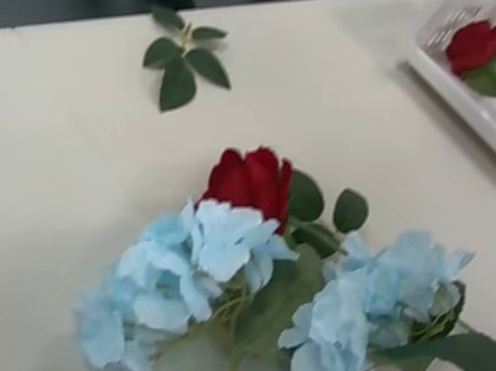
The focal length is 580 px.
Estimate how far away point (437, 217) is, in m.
0.626
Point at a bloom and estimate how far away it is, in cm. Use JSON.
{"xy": [476, 44], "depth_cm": 82.2}
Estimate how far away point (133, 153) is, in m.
0.491
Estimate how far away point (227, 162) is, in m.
0.465
